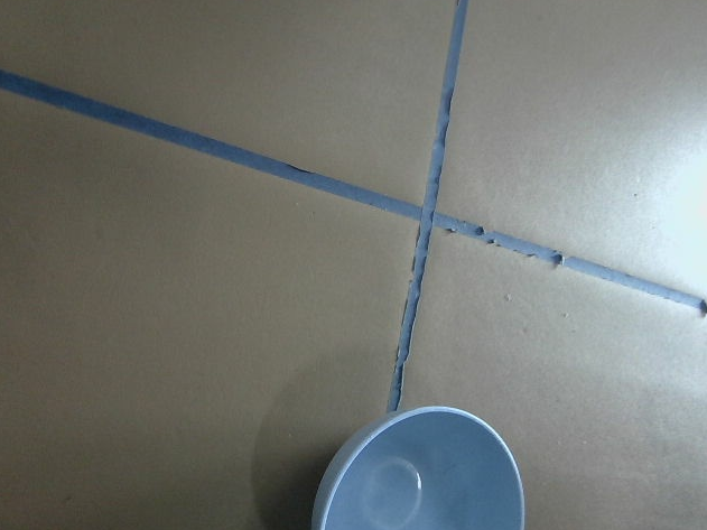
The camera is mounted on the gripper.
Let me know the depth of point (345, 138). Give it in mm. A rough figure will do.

Approximately 346 millimeters

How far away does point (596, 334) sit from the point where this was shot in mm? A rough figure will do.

Approximately 425 millimeters

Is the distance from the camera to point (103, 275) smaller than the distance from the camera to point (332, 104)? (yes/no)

Yes

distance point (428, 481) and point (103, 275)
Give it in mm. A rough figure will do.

Approximately 235 millimeters

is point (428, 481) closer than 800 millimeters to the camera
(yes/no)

Yes

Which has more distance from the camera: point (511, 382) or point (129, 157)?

Point (511, 382)

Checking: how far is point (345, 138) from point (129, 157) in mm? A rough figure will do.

Approximately 134 millimeters

